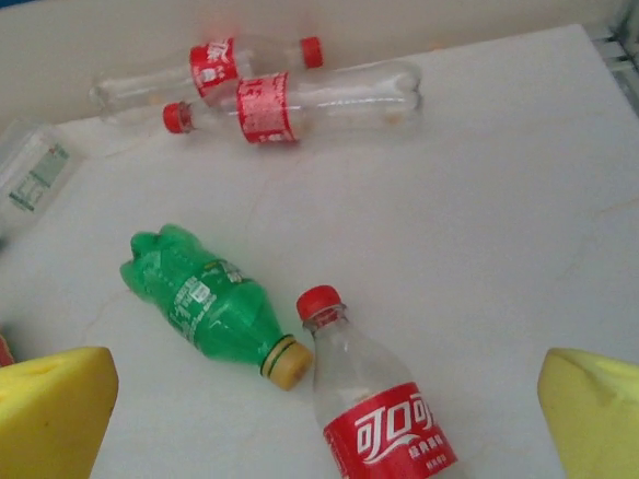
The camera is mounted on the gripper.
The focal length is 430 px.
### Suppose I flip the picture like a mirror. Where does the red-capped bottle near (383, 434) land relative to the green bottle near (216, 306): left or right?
Left

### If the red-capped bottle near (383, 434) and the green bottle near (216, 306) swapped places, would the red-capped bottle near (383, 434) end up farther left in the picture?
Yes

